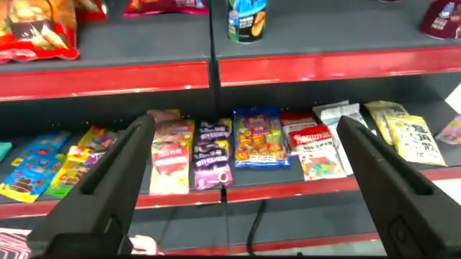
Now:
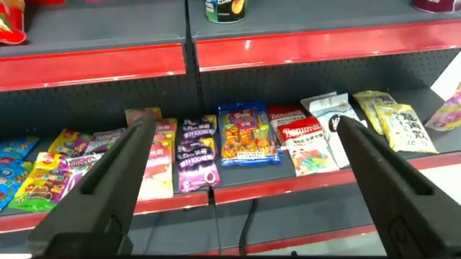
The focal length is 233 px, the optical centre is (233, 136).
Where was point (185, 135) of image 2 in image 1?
[202, 137]
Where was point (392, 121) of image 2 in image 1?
[402, 132]
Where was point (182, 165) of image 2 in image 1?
[198, 164]
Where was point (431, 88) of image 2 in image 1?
[446, 100]
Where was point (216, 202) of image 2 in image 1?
[228, 200]
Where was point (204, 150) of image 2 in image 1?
[219, 152]
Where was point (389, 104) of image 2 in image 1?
[400, 115]
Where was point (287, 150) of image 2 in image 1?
[297, 156]
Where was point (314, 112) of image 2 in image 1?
[325, 120]
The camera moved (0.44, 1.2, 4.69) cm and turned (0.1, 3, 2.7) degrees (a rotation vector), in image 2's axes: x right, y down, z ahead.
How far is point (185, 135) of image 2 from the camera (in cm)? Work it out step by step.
Match in image 1: (202, 137)
Lens distortion: small
Corrected for the turn = (202, 137) rotated by (-0.1, -3, -2.7) degrees = (190, 139)
Shift in x = 190 - 185 = 5 px, too small to triangulate
Depth by eye ≈ 71.8 cm
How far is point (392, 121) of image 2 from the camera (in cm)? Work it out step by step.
Match in image 1: (402, 132)
Lens distortion: small
Corrected for the turn = (402, 132) rotated by (-0.1, -3, -2.7) degrees = (384, 125)
Shift in x = 384 - 392 = -8 px, too small to triangulate
Depth by eye ≈ 74.5 cm
